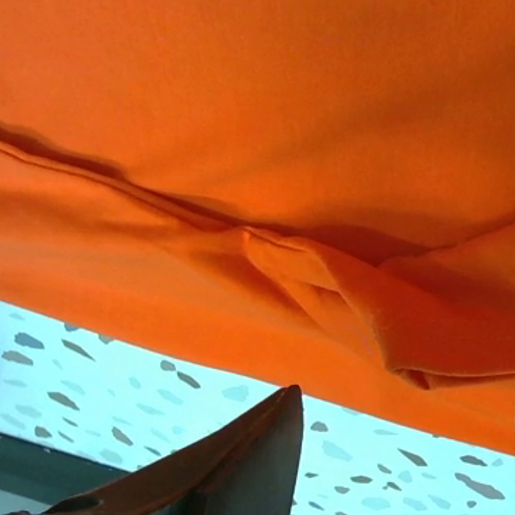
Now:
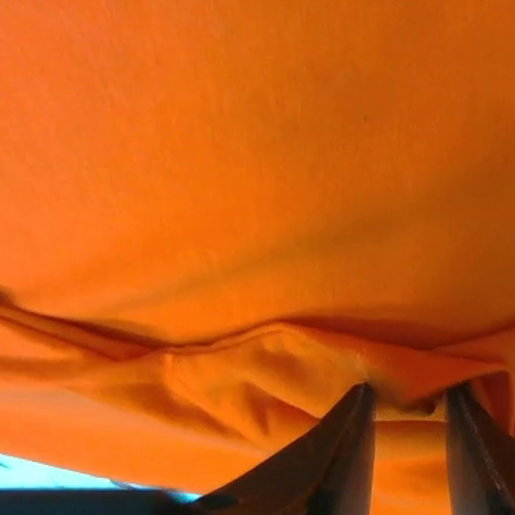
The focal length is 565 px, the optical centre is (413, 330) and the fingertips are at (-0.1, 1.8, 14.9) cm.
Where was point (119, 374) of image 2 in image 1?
[206, 241]
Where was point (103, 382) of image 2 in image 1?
[193, 247]
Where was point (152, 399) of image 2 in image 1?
[231, 267]
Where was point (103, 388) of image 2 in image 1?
[192, 252]
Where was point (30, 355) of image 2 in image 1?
[136, 221]
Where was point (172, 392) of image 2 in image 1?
[248, 262]
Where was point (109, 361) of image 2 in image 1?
[198, 230]
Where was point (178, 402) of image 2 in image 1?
[253, 271]
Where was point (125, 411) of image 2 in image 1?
[208, 274]
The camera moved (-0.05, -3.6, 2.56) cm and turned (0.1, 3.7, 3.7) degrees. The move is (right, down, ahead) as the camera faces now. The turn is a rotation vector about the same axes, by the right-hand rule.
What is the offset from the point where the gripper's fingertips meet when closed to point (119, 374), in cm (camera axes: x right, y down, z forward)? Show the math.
Same point in image 1: (206, 241)
Lens distortion: small
With the camera's turn undone = (206, 241) rotated by (-0.1, -3.7, -3.7) degrees = (158, 255)
Shift in y = 255 − 374 = -119 px
Pixels from centre = 255 − 330 = -75 px
Depth = (focal length × move down − pixels from centre × move ahead) ÷ shift = (565 × (-3.6) − (-75) × 2.56) ÷ (-119) = (-2034 − (-192)) ÷ (-119) = -1842 ÷ (-119) = 15.5 cm
Right of the camera = (x − centre x) × depth ÷ focal length = (119 − 413) × 15.5 ÷ 565 = -8.1 cm
Down from the camera = (y − centre y) × depth ÷ focal length = (374 − 330) × 15.5 ÷ 565 = 1.2 cm
Offset = (right, down, depth) − fingertips = (-8.1, 1.2, 15.5) − (-0.1, 1.8, 14.9) = (-8.0, -0.6, 0.6) cm
Would the fingertips close on that exact spot? no
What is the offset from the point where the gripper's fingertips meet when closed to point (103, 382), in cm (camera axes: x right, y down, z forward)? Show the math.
Same point in image 1: (193, 247)
Lens distortion: small
With the camera's turn undone = (193, 247) rotated by (-0.1, -3.7, -3.7) degrees = (145, 262)
Shift in y = 262 − 382 = -120 px
Pixels from centre = 262 − 330 = -68 px
Depth = (focal length × move down − pixels from centre × move ahead) ÷ shift = (565 × (-3.6) − (-68) × 2.56) ÷ (-120) = (-2034 − (-174.08)) ÷ (-120) = -1859.92 ÷ (-120) = 15.5 cm
Right of the camera = (x − centre x) × depth ÷ focal length = (103 − 413) × 15.5 ÷ 565 = -8.5 cm
Down from the camera = (y − centre y) × depth ÷ focal length = (382 − 330) × 15.5 ÷ 565 = 1.4 cm
Offset = (right, down, depth) − fingertips = (-8.5, 1.4, 15.5) − (-0.1, 1.8, 14.9) = (-8.4, -0.4, 0.6) cm
Would the fingertips close on that exact spot? no
